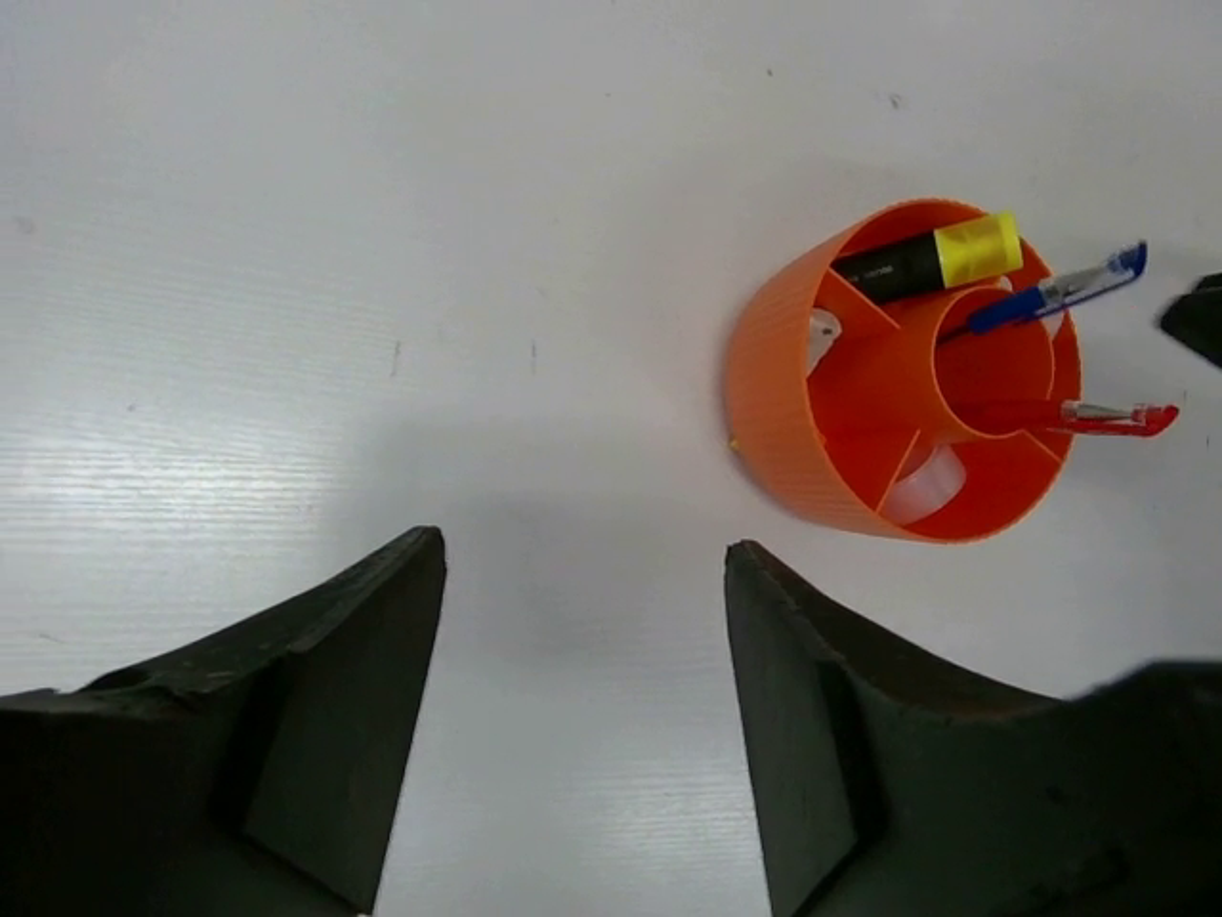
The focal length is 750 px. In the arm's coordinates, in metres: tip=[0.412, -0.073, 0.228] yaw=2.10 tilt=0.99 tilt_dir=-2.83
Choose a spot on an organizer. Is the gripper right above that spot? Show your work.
Organizer: at (783, 400)
Spot straight below the gripper: (460, 534)
Offset right in the picture ~ 0.126 m
Offset up in the picture ~ 0.057 m
Picture right, in the arm's axes = (cos(yaw), sin(yaw)) = (cos(2.10), sin(2.10)) = (-0.505, 0.863)
Picture up, in the arm's axes = (-sin(yaw), cos(yaw)) = (-0.863, -0.505)
Move = offset right * picture right + offset up * picture up = 0.126 * (-0.505, 0.863) + 0.057 * (-0.863, -0.505) = (-0.113, 0.080) m
New position = tip + move = (0.412, -0.073) + (-0.113, 0.080) = (0.299, 0.007) m
Length of the move = sqrt((-0.113)**2 + 0.080**2) = 0.138 m
Lined up (within 0.02 m)? 0.138 >= 0.02, so no
